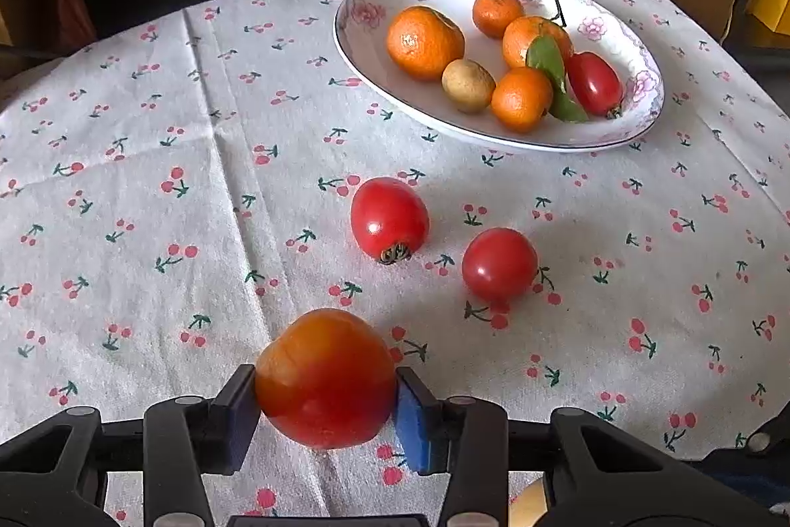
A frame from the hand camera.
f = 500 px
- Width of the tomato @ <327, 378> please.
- 3.8 centimetres
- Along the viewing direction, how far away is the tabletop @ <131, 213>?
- 21.8 centimetres
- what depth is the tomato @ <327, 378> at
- 12.5 centimetres
